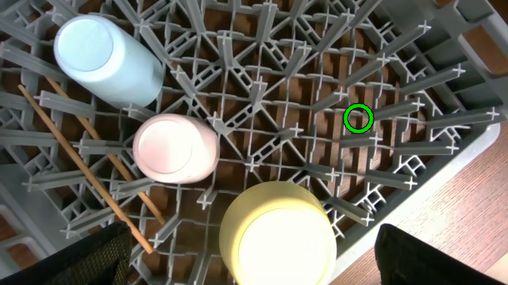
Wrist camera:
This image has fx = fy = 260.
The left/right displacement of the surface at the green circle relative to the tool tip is 137 mm right.
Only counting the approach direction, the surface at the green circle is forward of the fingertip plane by 245 mm.
